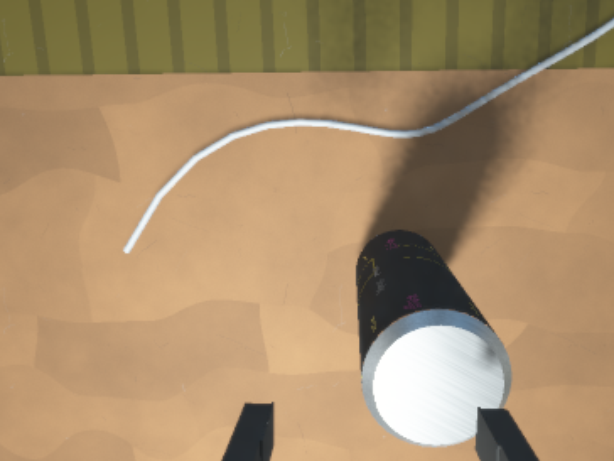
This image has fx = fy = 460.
Question: How far apart, point to point, are the can located at x=424, y=345 and the spot at pixel x=481, y=254? Reply in plain English.
Answer: Close to 5.7 inches.

Question: The spot at pixel x=203, y=242 and the can located at x=424, y=345: which of them is farther from the lens? Reply in plain English.
Answer: The farther one is the spot at pixel x=203, y=242.

Question: What's the camera depth reading for the spot at pixel x=402, y=173? Reply in plain English.
Answer: 10.8 inches from the camera.

Question: What's the distance between the spot at pixel x=127, y=5 and the spot at pixel x=603, y=56? Reply in plain English.
Answer: approx 10.8 inches

Question: Please identify which of the spot at pixel x=603, y=56 and the spot at pixel x=105, y=311 is nearest the camera. Reply in plain English.
Answer: The spot at pixel x=603, y=56 is nearer.

Question: Calculate the distance from the spot at pixel x=105, y=311 to the spot at pixel x=203, y=242. Reply in plain English.
Answer: ~3.2 inches

Question: Range to the spot at pixel x=127, y=5? Reply in plain English.
Answer: Maybe 10.6 inches.

Question: How far away does the spot at pixel x=481, y=254 sit from the point where this was shot? Reply in plain English.
Answer: Looks like 11.1 inches.

